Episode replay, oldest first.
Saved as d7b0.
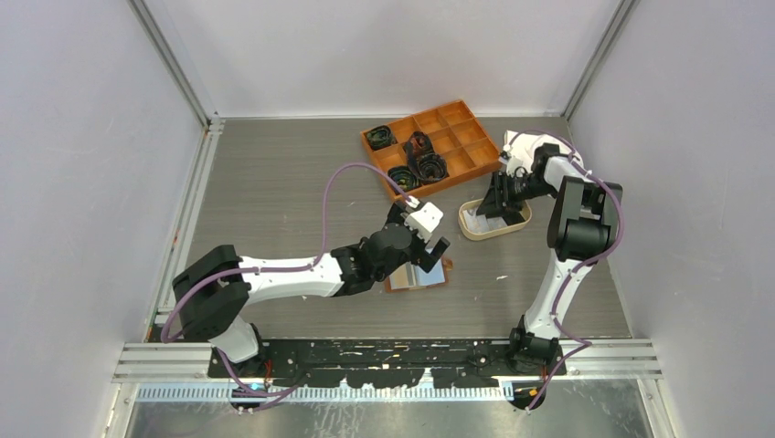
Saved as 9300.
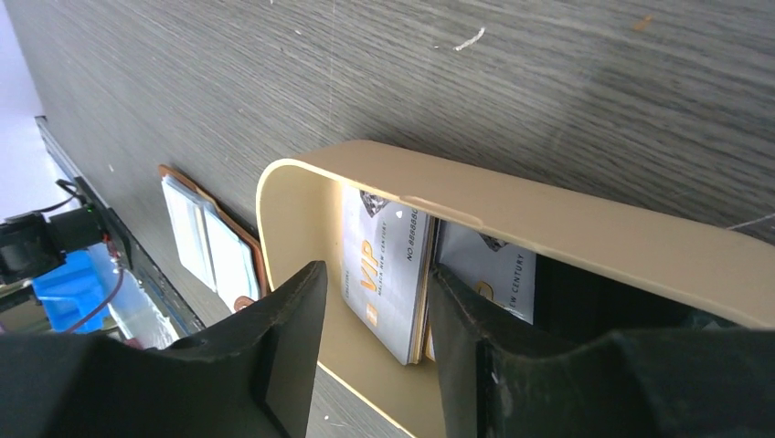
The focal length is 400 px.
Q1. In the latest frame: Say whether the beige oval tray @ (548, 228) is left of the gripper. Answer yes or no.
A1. No

